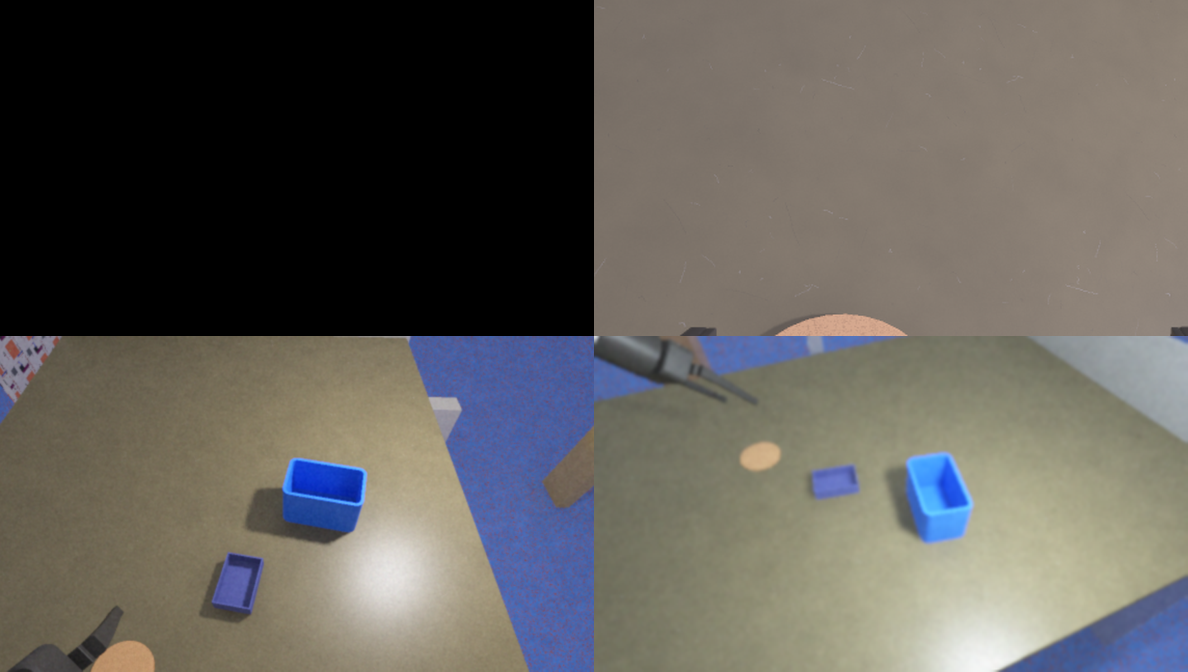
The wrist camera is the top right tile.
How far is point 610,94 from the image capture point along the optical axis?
0.333 metres

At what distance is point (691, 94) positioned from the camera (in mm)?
339

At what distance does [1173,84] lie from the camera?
0.385 m

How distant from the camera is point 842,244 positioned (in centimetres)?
31.8

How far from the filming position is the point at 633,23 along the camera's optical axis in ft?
1.152

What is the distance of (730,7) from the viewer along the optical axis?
36.3 cm

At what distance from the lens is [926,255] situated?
1.052 feet

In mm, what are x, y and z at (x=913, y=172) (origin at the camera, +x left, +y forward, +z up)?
(-11, 338, -2)

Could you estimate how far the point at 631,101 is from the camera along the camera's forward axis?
0.333 metres

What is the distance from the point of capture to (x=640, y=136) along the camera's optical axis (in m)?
0.327
